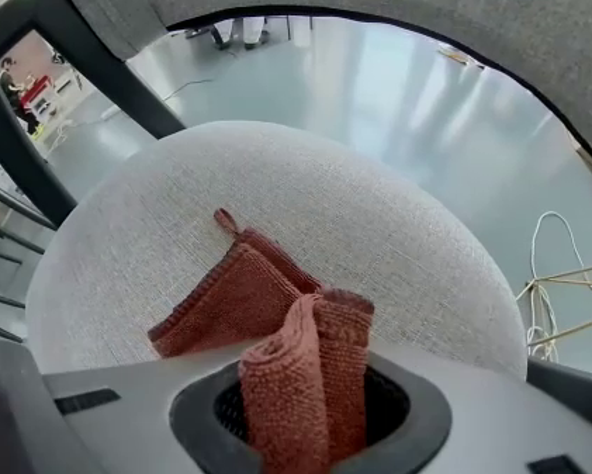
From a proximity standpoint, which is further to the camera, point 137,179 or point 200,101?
point 200,101

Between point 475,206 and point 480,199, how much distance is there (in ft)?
0.153

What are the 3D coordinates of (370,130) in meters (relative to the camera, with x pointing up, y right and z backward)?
(0.459, 0.313, -0.815)

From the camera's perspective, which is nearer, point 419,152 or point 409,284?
point 409,284

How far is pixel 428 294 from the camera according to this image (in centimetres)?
11.5

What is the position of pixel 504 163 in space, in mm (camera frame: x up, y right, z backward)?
(330, 934, -673)

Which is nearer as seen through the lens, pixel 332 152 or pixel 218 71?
pixel 332 152

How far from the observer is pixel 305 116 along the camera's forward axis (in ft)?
2.875

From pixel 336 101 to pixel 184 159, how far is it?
0.987 meters

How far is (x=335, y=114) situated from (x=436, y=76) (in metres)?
0.849

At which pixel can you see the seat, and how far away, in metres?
(284, 197), 0.145 metres

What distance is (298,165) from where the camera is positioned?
0.521 ft

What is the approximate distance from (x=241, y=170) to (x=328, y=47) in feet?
5.541

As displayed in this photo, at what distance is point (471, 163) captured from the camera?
695 millimetres

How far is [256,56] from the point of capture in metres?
1.196

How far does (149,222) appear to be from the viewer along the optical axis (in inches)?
5.87

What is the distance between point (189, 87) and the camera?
3.607 ft

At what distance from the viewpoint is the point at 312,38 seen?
1.289 m

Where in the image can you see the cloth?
(294,414)
